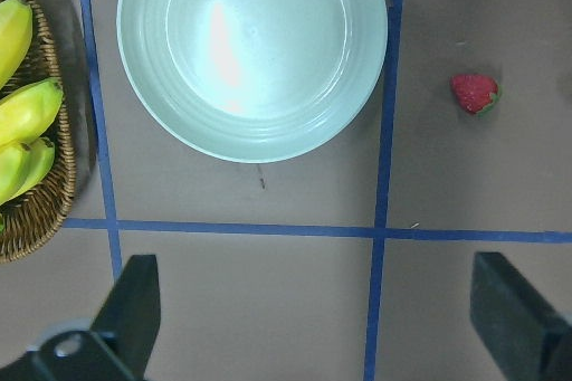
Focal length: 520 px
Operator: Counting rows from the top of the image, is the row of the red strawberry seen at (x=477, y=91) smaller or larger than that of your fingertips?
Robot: smaller
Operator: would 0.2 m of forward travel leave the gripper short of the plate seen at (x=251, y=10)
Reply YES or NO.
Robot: YES
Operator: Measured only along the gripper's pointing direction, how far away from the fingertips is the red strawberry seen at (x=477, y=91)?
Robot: 0.236 m
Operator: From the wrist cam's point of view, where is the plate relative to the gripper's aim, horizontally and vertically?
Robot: left: 0.036 m, up: 0.083 m
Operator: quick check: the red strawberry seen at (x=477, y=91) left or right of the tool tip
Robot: right
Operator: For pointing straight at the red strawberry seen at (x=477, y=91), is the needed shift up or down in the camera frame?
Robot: up
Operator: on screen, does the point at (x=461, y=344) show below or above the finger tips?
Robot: below
